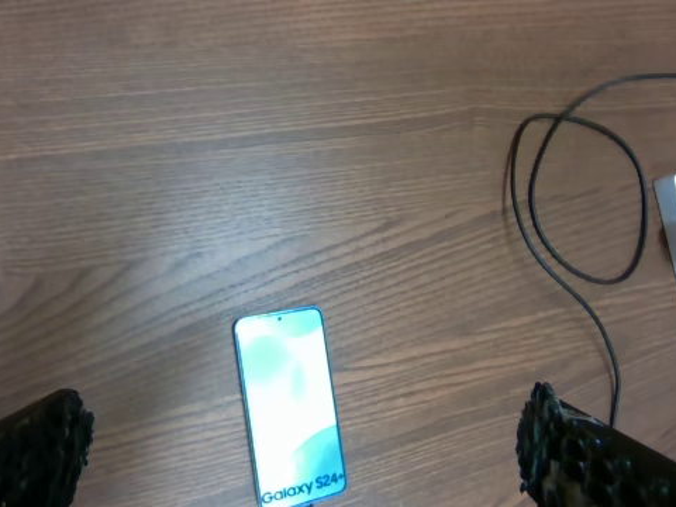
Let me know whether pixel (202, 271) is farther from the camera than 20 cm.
Yes.
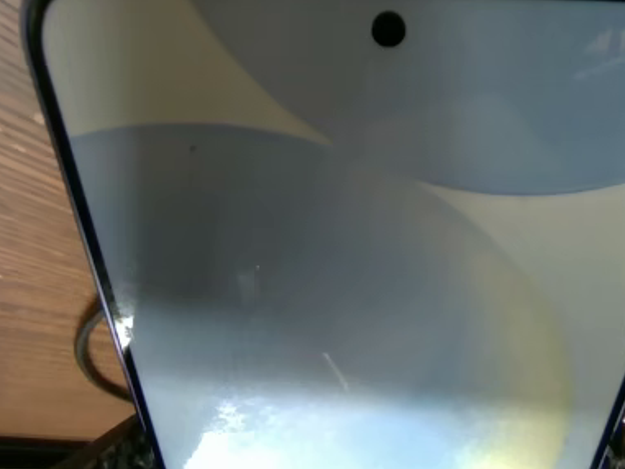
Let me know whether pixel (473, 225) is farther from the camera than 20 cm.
No.
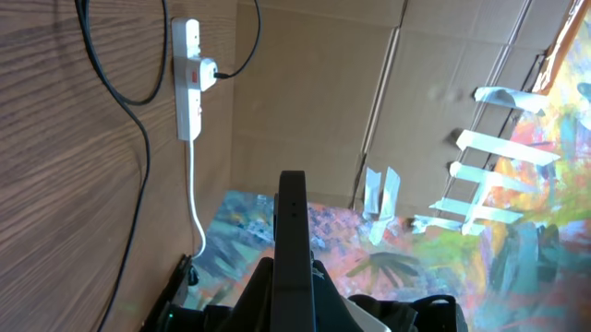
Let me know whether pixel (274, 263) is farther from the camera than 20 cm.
No.
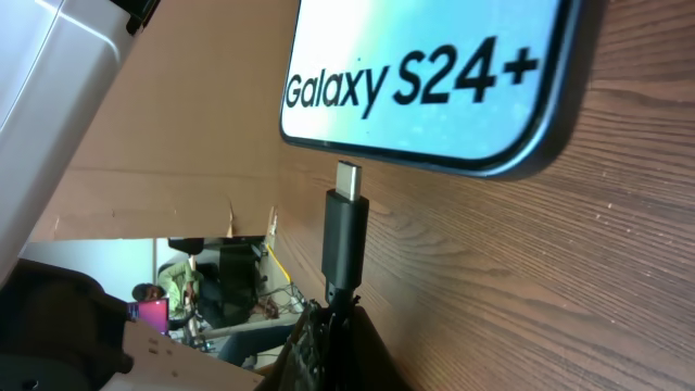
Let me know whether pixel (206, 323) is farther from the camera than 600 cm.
No.
